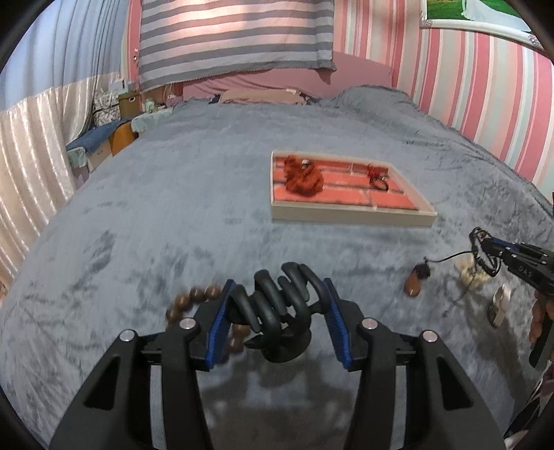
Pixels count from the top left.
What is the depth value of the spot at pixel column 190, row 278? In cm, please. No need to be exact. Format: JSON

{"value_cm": 25}

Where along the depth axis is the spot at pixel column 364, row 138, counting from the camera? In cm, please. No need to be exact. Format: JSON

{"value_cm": 81}

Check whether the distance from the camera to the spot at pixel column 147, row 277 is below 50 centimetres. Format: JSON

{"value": true}

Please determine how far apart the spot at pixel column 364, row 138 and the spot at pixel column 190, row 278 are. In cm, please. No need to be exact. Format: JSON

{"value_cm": 87}

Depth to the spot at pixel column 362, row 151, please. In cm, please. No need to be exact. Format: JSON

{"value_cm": 67}

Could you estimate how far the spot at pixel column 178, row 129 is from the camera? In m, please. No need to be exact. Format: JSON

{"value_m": 0.79}

